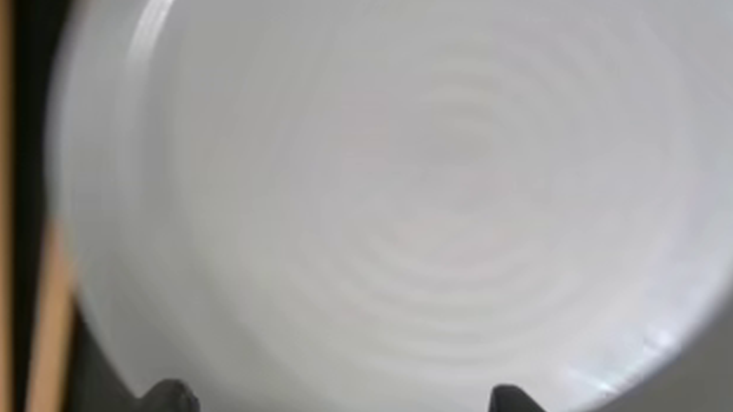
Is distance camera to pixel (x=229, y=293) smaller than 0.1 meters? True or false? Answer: false
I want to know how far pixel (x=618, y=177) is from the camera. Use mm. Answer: 191 millimeters.
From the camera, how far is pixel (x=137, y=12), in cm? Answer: The depth is 17.0 centimeters.
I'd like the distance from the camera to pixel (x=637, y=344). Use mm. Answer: It's 204 millimeters away.
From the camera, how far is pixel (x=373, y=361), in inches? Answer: The camera is 8.2 inches from pixel (x=373, y=361).
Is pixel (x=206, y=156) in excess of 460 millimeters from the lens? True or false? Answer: false
